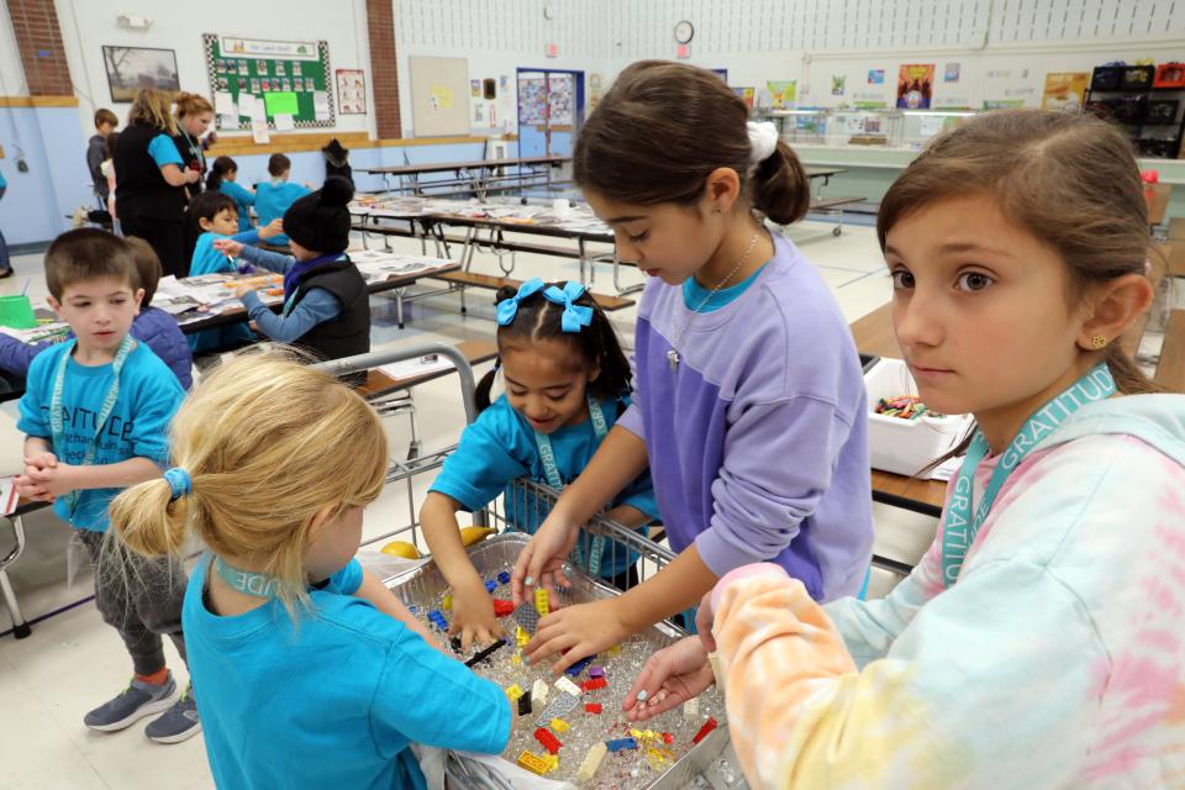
Prompt: What is the distance between the silver necklace at (704, 303) and the sneaker at (131, 705), measured point to point? Tell me briefly.
Response: About 123.8cm.

Prompt: Checking: how far is the blue lanyard at (1009, 462) from my camera right now? Tell me briefly.
Response: Roughly 66.2cm from the viewpoint.

